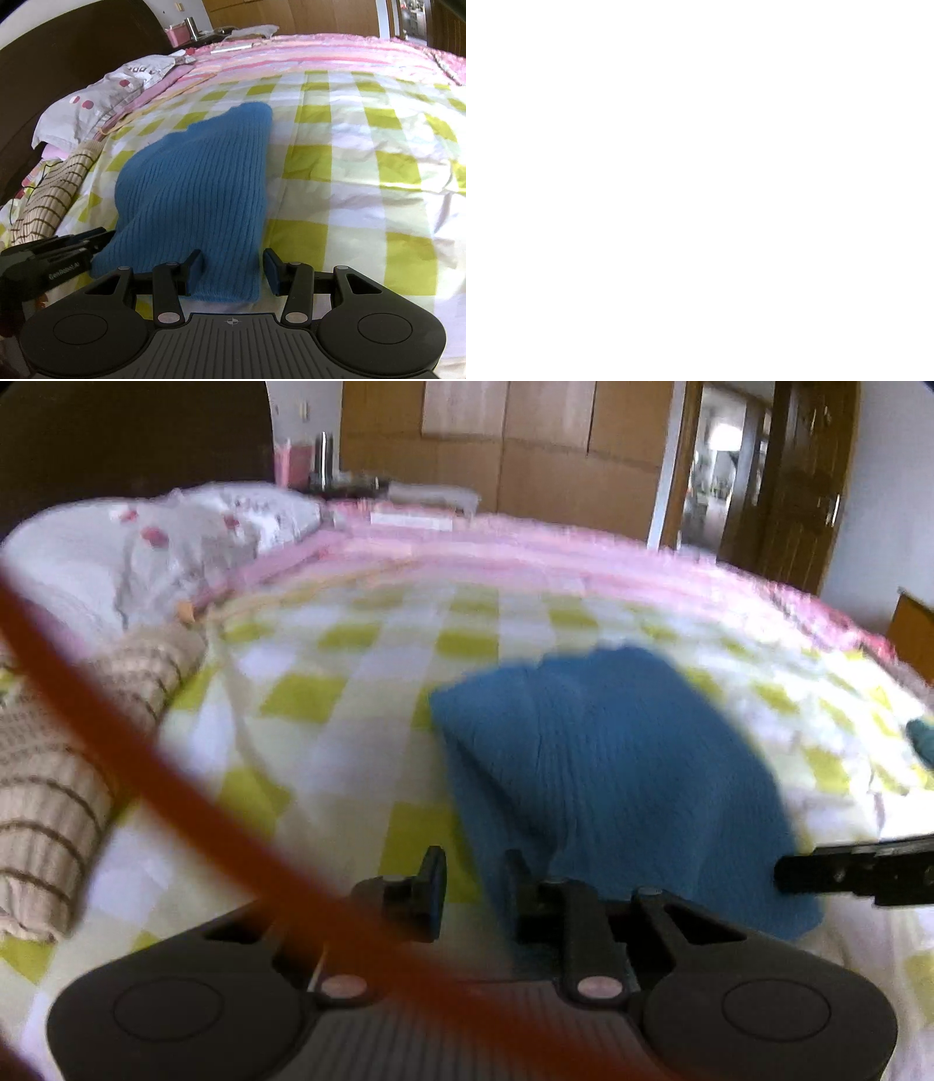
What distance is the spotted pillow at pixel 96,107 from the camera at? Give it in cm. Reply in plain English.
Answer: About 51.4 centimetres from the camera.
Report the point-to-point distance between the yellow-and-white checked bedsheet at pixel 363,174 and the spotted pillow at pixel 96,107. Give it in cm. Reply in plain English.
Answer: Close to 68.0 centimetres.
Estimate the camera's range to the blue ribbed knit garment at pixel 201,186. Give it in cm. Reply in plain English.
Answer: About 18.8 centimetres.
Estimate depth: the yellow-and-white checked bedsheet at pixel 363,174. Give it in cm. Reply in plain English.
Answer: About 20.8 centimetres.
